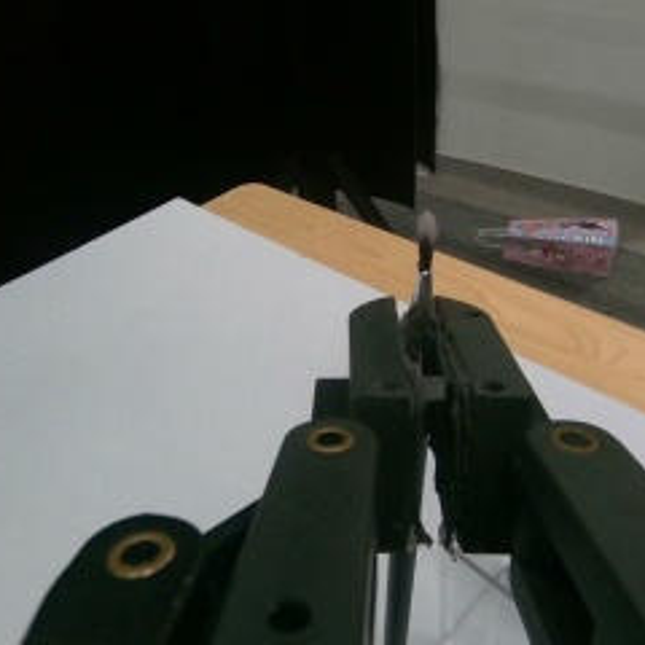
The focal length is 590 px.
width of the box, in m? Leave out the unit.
0.13

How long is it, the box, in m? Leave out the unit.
0.27

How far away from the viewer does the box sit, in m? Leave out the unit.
1.46

